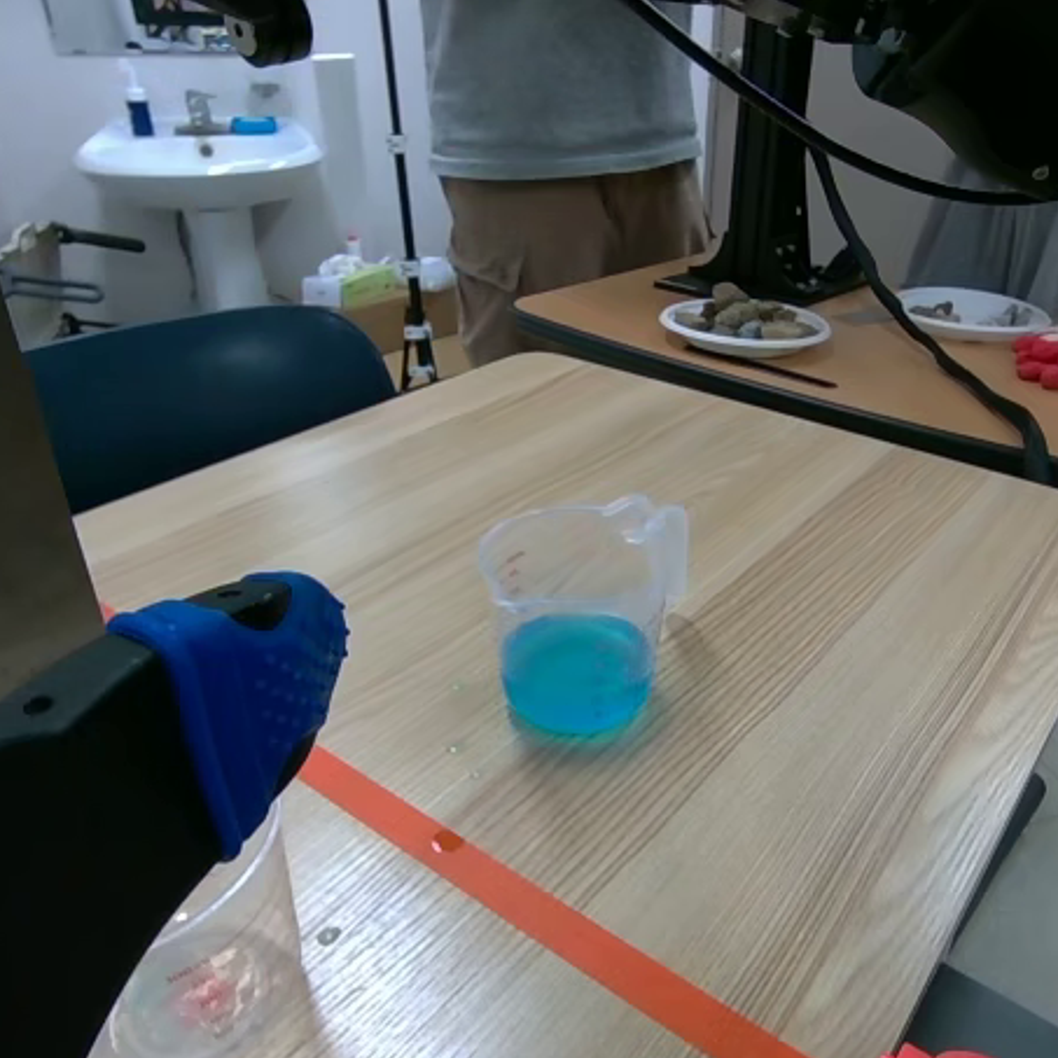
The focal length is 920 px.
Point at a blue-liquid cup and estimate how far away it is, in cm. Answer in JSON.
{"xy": [585, 578], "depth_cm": 48.1}
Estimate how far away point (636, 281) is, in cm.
116.1
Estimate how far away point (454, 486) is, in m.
0.679
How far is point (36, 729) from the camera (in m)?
0.068
